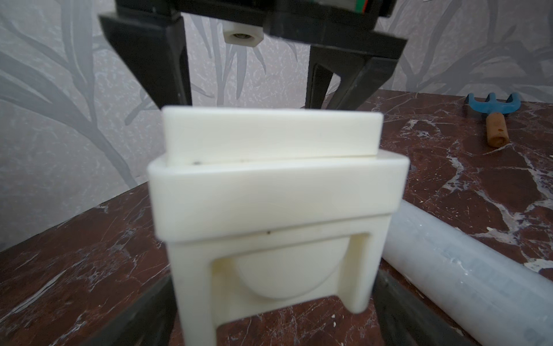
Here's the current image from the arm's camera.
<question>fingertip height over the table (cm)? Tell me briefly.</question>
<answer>I'd estimate 12.0 cm.</answer>
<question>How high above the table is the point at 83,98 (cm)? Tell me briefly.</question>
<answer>It's 19.2 cm up.</answer>
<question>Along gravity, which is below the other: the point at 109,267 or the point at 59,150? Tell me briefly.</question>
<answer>It's the point at 109,267.</answer>
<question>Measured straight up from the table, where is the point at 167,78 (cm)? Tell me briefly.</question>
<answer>Its height is 20.8 cm.</answer>
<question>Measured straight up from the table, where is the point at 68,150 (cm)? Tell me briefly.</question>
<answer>Its height is 11.5 cm.</answer>
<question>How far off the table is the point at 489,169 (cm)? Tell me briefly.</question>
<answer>It's 0.0 cm up.</answer>
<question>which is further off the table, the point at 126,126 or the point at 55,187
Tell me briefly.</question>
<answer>The point at 126,126 is higher.</answer>
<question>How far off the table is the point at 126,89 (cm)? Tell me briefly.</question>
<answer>Its height is 18.5 cm.</answer>
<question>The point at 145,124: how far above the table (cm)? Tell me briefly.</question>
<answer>Its height is 10.9 cm.</answer>
